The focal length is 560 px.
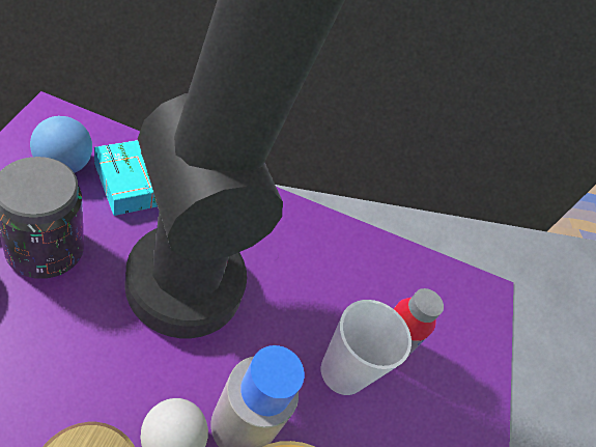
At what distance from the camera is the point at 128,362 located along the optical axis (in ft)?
1.731

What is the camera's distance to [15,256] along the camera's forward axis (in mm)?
521

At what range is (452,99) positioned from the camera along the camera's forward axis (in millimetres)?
1037

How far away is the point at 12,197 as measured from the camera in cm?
47.9

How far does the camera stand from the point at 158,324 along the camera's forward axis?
0.537 meters

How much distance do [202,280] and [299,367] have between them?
0.459 ft

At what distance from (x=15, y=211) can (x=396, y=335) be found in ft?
1.196

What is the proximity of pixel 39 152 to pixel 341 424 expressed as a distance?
0.423m

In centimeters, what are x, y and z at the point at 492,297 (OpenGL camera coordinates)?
(23.8, -9.0, -70.2)

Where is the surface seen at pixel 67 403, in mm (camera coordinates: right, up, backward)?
(-205, -161, -490)

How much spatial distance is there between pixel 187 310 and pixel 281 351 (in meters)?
0.140

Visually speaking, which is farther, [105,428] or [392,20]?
[392,20]

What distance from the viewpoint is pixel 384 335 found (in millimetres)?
554

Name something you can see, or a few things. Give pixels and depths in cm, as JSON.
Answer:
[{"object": "ball", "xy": [174, 432], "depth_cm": 44.8}]

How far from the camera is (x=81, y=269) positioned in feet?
1.876

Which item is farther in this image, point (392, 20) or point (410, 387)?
point (392, 20)

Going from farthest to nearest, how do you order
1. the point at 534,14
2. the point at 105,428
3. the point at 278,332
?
the point at 534,14
the point at 278,332
the point at 105,428

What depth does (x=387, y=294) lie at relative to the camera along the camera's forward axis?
0.661 m
